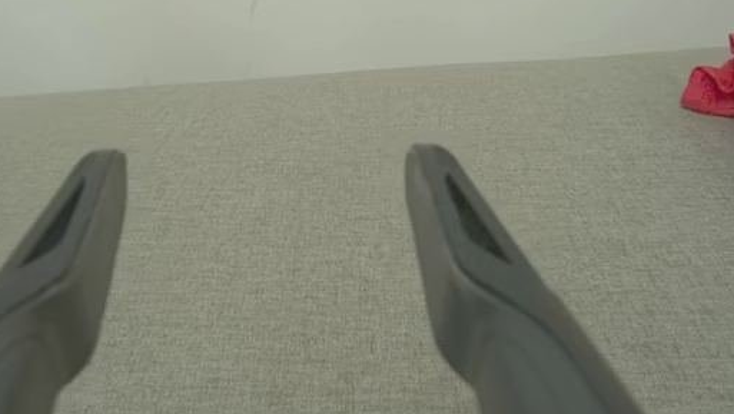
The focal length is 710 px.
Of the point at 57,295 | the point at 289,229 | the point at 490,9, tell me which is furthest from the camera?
the point at 490,9

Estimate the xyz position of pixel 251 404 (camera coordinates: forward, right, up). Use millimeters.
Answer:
(240, -40, -66)

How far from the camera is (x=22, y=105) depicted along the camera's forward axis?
1.526 ft

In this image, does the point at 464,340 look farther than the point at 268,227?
No

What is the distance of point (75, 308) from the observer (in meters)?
0.08

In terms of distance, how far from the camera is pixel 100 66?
670 mm

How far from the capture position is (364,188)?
1.108 ft

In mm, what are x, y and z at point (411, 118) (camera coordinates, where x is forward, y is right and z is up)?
(401, 24, 51)

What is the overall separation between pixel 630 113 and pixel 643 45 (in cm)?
29.0

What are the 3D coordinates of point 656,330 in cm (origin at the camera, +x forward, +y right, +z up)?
(25.8, 9.9, -4.2)

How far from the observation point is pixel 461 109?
1.339 feet

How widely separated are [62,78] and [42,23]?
58 millimetres

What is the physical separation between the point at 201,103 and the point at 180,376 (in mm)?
236

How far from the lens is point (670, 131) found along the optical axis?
371 mm

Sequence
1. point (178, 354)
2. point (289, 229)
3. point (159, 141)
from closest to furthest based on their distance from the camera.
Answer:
point (178, 354), point (289, 229), point (159, 141)

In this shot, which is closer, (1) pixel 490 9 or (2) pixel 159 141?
(2) pixel 159 141

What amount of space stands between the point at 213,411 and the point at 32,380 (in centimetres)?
17.1

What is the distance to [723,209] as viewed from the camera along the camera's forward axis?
1.026ft

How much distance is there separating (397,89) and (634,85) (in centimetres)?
13.8

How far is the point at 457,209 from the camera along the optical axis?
0.10 meters

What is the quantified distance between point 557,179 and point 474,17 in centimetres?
33.8

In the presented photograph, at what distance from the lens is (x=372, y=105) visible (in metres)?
0.42
